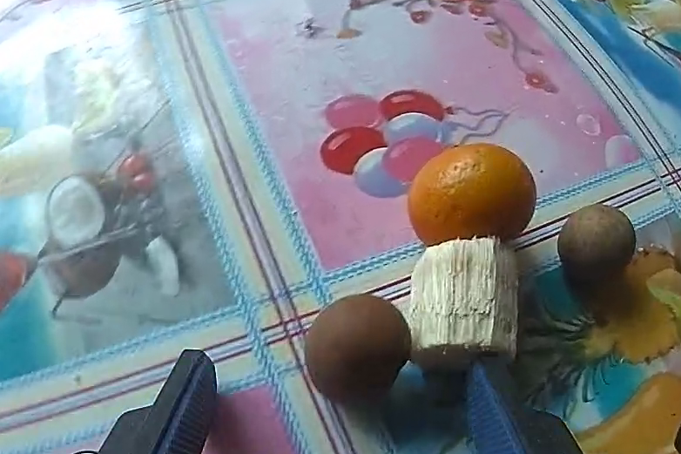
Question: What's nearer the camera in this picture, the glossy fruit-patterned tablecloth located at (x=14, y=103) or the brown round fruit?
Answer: The brown round fruit sits closer.

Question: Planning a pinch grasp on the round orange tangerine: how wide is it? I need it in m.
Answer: 0.033 m

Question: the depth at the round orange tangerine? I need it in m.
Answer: I'd say 0.126 m.

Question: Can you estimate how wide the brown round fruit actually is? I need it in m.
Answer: The brown round fruit: about 0.023 m.

